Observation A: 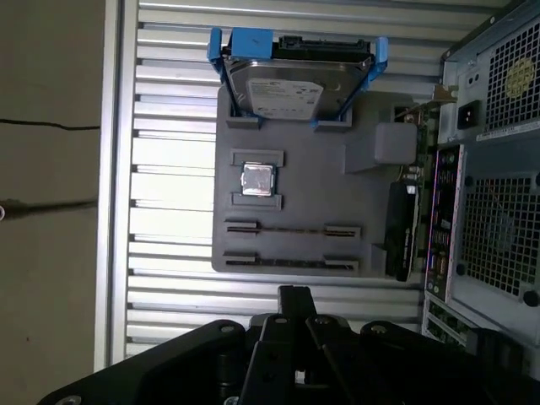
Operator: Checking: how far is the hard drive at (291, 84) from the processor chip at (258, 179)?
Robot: Close to 4.9 inches.
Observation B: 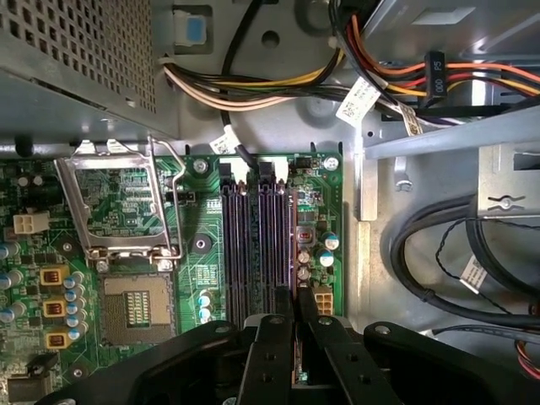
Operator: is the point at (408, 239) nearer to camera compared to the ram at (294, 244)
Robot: no
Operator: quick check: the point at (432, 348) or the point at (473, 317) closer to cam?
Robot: The nearer one is the point at (432, 348).
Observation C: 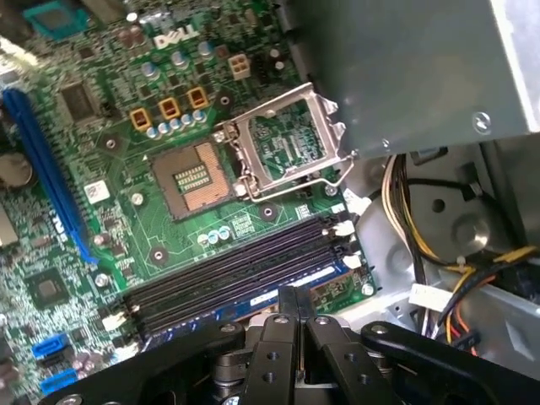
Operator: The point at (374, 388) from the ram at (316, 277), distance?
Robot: roughly 4.9 inches
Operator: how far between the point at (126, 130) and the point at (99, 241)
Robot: ~2.7 inches
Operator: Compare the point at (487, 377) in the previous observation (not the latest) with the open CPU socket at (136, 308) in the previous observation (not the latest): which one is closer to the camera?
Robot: Looks like the point at (487, 377) in the previous observation (not the latest).
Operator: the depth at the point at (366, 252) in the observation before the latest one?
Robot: The camera is 8.1 inches from the point at (366, 252) in the observation before the latest one.
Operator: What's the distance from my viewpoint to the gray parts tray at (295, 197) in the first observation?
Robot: Somewhere near 14.5 inches.
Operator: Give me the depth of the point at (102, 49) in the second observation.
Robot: Around 4.0 inches.
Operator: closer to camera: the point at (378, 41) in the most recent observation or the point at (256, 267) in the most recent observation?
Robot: Going with the point at (378, 41) in the most recent observation.
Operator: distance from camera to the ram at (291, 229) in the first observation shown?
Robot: It's about 14.5 inches away.
